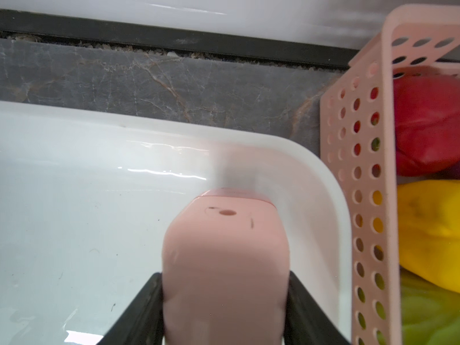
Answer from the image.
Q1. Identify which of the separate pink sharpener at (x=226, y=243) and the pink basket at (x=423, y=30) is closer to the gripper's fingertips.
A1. The separate pink sharpener.

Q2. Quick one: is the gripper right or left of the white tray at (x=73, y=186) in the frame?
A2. Right.

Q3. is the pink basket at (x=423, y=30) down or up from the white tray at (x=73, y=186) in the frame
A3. Up.

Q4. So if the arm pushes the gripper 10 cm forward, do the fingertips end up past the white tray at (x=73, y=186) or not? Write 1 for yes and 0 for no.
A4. 1

